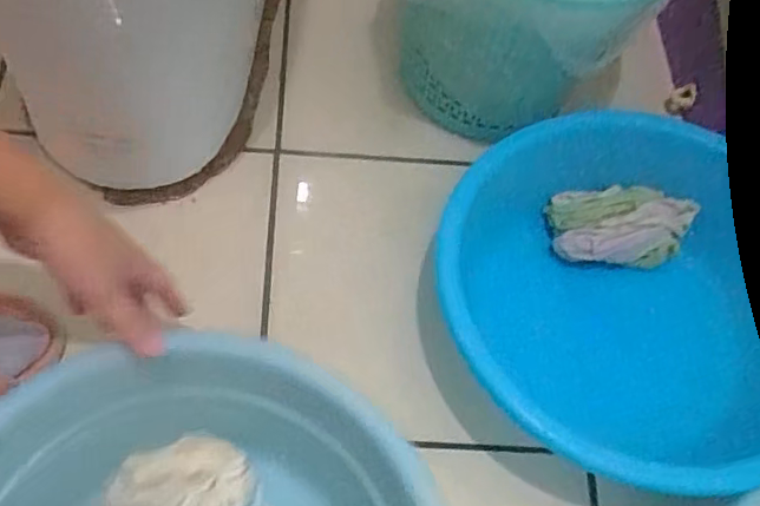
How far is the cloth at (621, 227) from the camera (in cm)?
67.4
